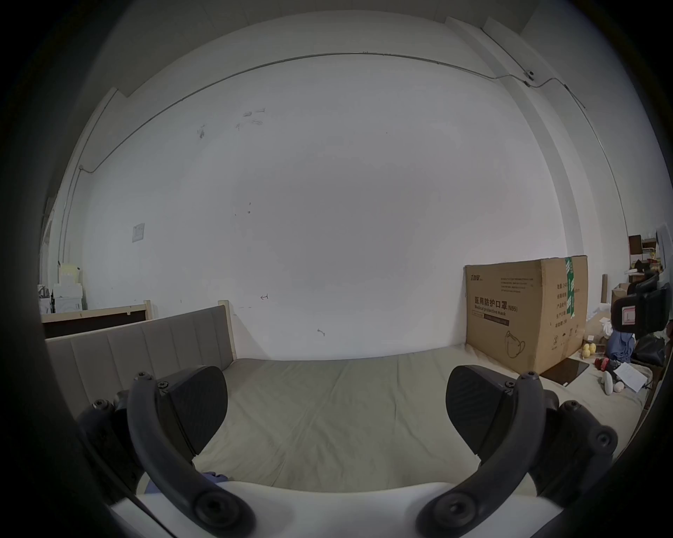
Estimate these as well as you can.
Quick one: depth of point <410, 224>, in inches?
44.3

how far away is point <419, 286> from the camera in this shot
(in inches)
43.7

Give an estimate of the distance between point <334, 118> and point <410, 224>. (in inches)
37.4

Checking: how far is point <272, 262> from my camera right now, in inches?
45.3

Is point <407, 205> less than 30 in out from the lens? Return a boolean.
False

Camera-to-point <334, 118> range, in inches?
46.1

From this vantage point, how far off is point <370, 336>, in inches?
43.7

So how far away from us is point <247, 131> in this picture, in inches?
47.2

